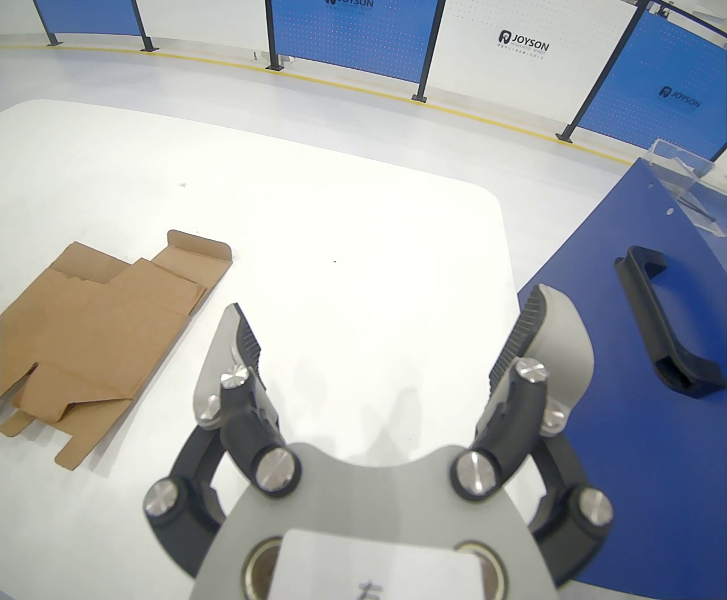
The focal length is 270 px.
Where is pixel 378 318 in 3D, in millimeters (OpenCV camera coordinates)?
(10, 34, 293)

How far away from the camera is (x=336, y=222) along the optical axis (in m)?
0.376

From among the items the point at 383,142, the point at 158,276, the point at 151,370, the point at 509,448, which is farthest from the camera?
the point at 383,142

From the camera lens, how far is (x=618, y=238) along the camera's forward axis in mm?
294

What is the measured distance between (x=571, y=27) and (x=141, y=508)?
3304 mm

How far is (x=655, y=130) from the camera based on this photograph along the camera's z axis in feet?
7.431

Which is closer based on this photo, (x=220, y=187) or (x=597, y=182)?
(x=220, y=187)

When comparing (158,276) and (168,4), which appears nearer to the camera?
(158,276)

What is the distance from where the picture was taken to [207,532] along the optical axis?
5.6 centimetres

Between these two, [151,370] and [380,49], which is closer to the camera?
[151,370]

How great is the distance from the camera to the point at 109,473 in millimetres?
177

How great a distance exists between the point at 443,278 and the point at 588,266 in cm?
16.9

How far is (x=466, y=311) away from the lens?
31.6 cm

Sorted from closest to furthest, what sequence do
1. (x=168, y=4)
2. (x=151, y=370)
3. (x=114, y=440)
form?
(x=114, y=440), (x=151, y=370), (x=168, y=4)

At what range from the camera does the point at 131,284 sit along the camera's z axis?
0.844 ft

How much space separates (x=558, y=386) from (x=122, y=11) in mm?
4570

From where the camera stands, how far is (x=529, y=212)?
1.763m

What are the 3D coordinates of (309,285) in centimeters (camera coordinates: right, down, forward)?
(-6.6, -0.1, 30.5)

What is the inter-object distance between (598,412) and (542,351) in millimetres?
234

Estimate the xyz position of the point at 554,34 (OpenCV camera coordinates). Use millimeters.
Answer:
(1471, -2010, 2028)

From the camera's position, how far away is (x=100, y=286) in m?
0.248

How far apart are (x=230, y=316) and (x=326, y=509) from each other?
7.4 centimetres

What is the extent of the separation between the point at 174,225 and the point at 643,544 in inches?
20.96
